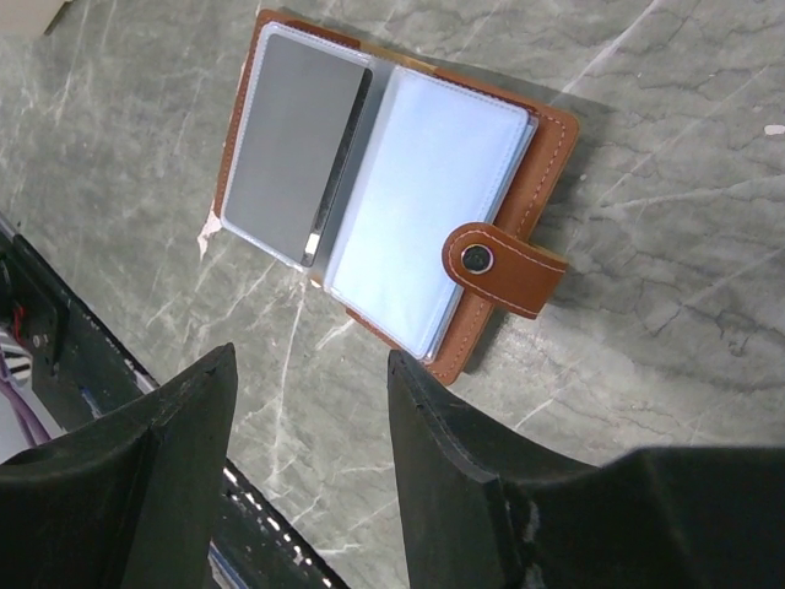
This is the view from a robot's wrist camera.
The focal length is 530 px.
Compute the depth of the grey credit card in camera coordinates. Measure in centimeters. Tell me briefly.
Depth: 21.4 centimeters.
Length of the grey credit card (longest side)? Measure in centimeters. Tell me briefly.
Maybe 8.6 centimeters.
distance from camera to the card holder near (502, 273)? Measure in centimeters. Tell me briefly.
16.5 centimeters.
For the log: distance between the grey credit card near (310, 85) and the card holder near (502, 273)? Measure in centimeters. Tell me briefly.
Somewhere around 11.0 centimeters.
